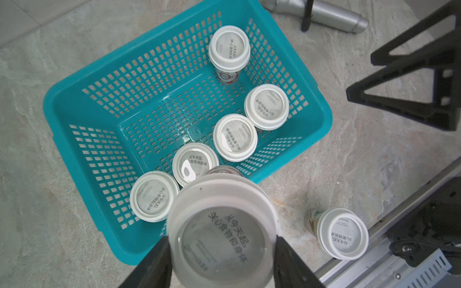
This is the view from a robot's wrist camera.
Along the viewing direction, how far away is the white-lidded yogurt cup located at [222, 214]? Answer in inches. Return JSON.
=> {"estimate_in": 3}
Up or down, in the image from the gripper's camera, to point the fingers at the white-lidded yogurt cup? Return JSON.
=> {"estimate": "up"}
